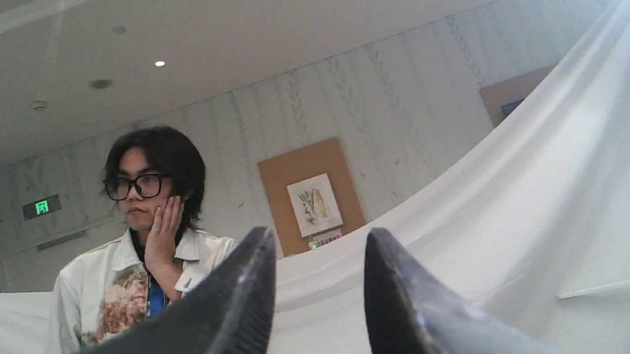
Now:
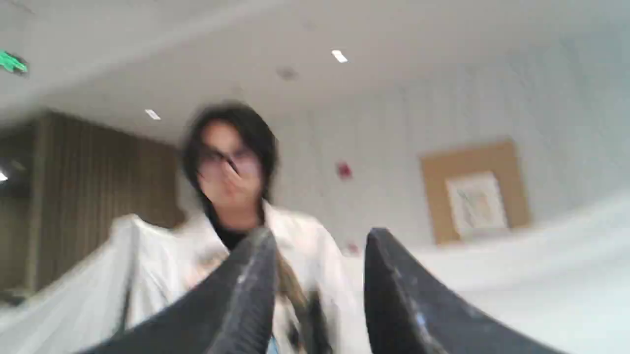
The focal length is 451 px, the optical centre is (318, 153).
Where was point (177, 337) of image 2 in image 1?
on the gripper
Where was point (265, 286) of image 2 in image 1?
on the gripper
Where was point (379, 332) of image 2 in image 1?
on the gripper
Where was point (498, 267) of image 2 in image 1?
[328, 263]
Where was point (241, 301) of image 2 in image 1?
on the gripper
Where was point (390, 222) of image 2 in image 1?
[234, 228]
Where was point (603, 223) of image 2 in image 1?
[406, 212]
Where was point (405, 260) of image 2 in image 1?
on the gripper
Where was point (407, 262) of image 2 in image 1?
on the gripper
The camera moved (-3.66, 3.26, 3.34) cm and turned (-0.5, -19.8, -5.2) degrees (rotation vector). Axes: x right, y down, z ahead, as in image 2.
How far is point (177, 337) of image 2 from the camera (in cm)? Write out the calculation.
Match in image 1: it moves with the camera, so can't triangulate
Depth by eye ≈ 6.5 cm
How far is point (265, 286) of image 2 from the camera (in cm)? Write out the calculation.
Match in image 1: it moves with the camera, so can't triangulate
Depth by eye ≈ 10.1 cm
